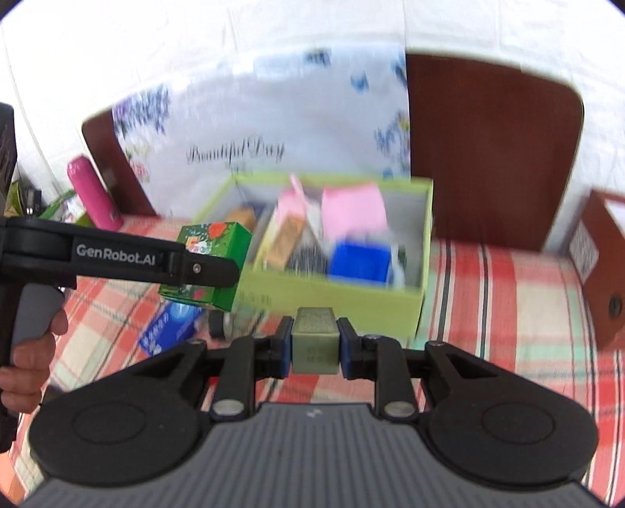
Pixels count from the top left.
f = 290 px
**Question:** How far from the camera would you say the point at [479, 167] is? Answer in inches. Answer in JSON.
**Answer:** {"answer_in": 11.3}

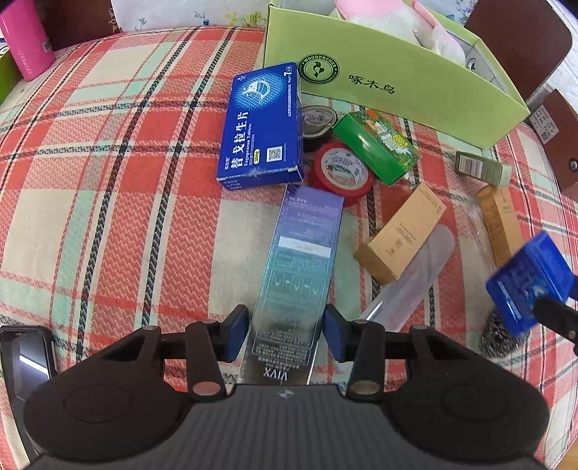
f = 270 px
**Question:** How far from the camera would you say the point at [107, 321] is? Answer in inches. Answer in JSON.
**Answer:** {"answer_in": 5.8}

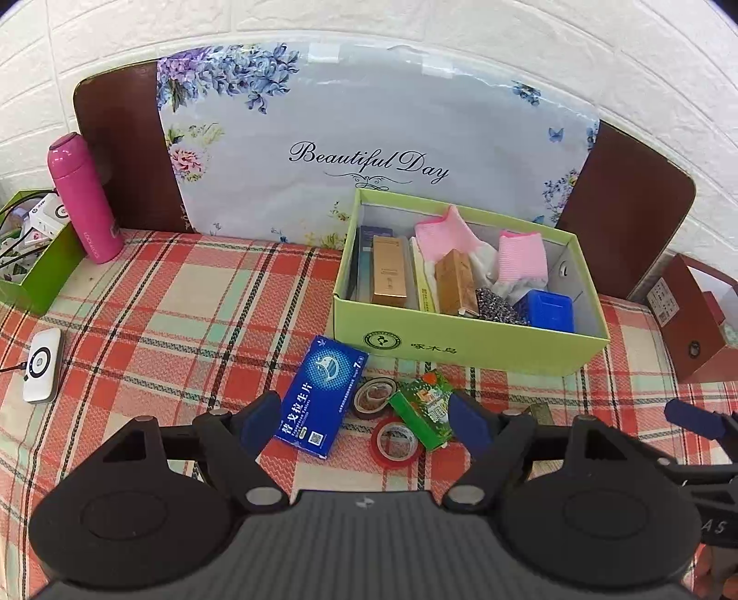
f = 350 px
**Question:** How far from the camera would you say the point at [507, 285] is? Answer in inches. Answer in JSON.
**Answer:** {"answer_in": 13.5}

